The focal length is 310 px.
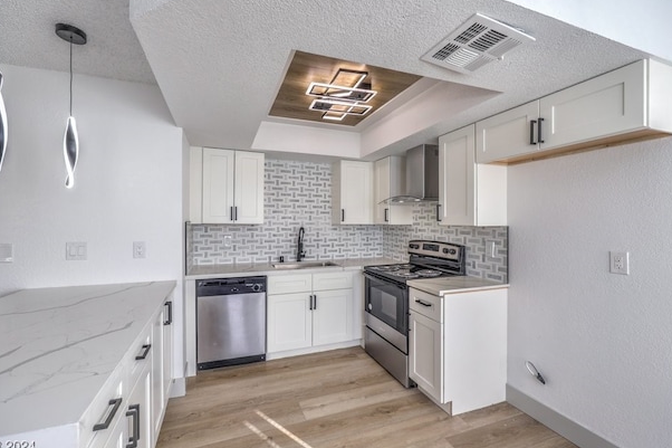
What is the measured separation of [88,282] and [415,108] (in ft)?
9.42

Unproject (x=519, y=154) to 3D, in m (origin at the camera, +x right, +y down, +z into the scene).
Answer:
(1.20, -0.45, 2.03)

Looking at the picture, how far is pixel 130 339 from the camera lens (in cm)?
122

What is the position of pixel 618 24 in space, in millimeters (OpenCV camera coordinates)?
(1209, -855, 1327)

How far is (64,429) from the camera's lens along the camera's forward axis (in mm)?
710

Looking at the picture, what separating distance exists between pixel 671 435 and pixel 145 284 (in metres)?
3.24

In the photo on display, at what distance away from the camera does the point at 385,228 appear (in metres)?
4.20

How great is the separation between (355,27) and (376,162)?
2579 millimetres

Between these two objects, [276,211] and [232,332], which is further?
[276,211]

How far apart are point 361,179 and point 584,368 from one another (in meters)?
2.62

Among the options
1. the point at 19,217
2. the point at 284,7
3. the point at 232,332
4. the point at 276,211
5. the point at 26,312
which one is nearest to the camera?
the point at 284,7

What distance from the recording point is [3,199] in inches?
79.7

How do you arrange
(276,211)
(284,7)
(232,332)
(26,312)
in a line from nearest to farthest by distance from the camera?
(284,7) < (26,312) < (232,332) < (276,211)

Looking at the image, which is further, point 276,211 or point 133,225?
point 276,211

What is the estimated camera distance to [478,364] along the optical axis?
2344mm

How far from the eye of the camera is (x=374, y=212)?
3.80 metres

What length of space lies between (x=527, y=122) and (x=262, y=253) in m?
2.85

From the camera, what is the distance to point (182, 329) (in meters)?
2.49

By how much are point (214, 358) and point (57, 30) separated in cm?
264

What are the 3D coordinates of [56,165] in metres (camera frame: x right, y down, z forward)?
(-1.99, -0.41, 2.12)

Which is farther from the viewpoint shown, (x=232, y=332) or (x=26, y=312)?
(x=232, y=332)

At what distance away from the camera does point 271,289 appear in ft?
10.0

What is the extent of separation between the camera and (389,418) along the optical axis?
2.22 m
